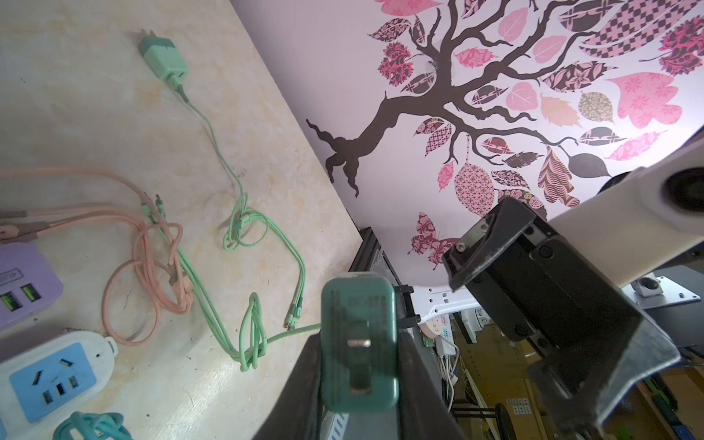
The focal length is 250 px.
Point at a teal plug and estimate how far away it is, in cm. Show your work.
Location: (157, 49)
Edge pixels: (150, 66), (176, 48)
Size in pixels = √((176 − 150)² + (66 − 48)²) = 32 px
Physical size ≈ 4.4 cm
Depth = focal length × physical size / size in pixels = 250 × 4.4 / 32 = 34.4 cm
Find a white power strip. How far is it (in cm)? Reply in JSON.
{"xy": [91, 344], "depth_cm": 19.6}
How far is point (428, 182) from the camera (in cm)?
67.7
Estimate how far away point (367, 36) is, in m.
0.587
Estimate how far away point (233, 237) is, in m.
0.364
